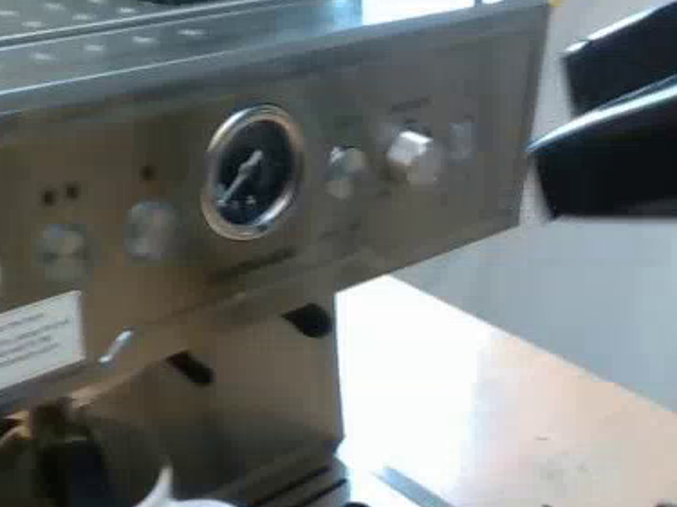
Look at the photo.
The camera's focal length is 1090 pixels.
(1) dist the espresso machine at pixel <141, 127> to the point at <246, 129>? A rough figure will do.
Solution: ~43 millimeters.
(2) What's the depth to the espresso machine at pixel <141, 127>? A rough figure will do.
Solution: ~327 millimeters.
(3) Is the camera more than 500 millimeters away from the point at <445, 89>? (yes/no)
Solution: No.
